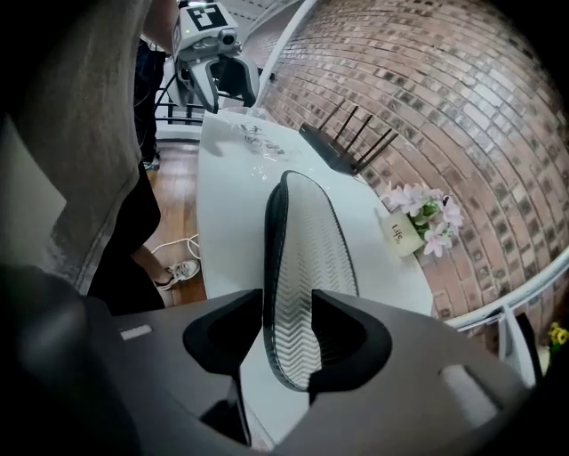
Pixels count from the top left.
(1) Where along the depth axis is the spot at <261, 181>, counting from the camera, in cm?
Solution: 22 centimeters
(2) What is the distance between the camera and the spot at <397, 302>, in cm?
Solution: 21 centimeters
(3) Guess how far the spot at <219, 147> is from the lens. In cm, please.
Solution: 22 centimeters
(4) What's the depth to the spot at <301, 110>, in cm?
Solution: 80 centimeters
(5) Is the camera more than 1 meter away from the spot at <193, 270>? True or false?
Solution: false
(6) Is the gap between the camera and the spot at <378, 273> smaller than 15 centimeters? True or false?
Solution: false
